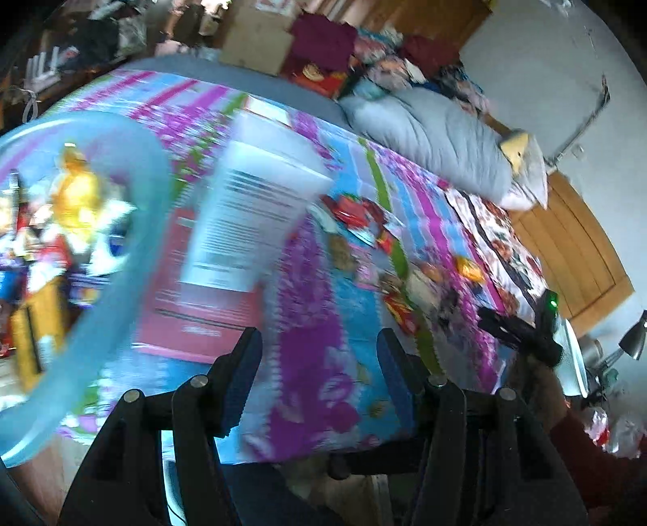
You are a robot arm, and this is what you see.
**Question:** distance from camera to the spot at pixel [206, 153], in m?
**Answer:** 0.396 m

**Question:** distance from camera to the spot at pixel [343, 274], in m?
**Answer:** 0.383 m

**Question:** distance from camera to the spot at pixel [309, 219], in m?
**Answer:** 0.411 m

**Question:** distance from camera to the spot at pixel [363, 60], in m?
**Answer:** 1.251 m

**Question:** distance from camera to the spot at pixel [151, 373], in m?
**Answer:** 0.164 m

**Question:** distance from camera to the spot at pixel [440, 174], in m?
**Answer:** 0.971 m

